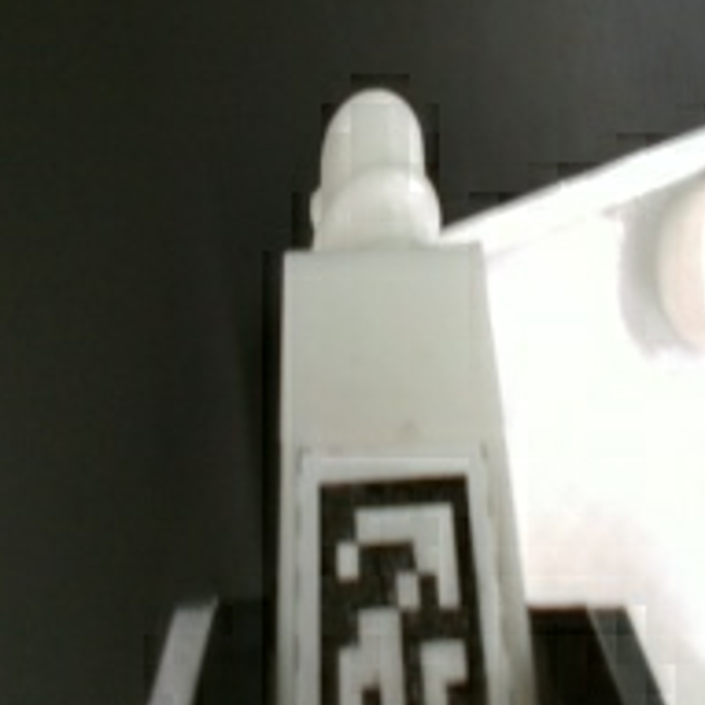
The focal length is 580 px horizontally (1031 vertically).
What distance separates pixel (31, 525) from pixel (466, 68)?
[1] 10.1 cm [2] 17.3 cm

2

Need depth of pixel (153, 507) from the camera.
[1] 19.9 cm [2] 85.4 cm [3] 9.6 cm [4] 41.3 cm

1

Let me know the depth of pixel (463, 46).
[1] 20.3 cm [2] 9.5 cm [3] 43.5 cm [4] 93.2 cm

1

